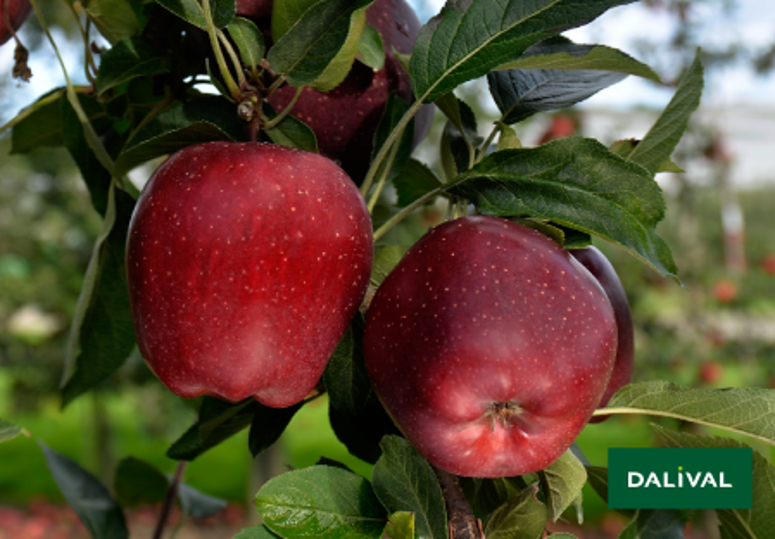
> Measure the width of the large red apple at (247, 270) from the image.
~8.2 cm.
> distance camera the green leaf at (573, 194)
~33.7 cm.
